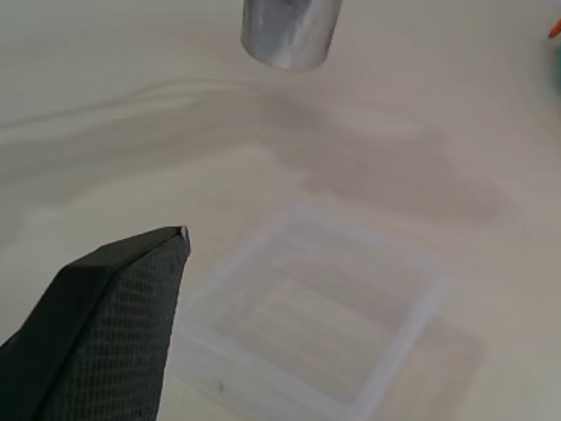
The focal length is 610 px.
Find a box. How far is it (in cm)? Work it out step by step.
Position in the image: (318, 335)
Edges: (219, 267), (396, 374)
Size in pixels = sqrt((396 - 219)^2 + (374 - 267)^2) = 207 px
Physical size ≈ 10.9 cm
Depth = focal length * physical size / size in pixels = 610 * 10.9 / 207 = 32.1 cm
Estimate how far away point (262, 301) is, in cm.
31.1
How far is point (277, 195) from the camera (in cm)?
38.9
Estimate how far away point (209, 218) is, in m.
0.358
